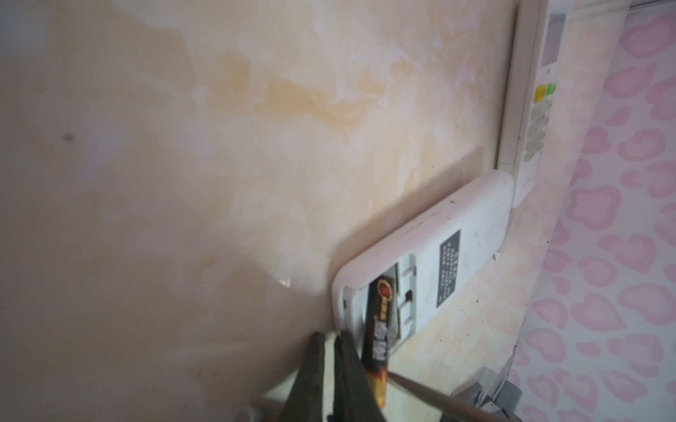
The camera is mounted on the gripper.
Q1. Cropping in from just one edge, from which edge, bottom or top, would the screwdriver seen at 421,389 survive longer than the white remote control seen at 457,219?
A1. Top.

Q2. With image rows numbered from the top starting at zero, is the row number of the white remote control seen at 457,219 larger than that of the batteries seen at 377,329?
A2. No.

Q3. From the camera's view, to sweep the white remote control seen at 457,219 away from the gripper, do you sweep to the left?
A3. No.

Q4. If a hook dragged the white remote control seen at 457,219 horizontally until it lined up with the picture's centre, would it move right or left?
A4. Left.

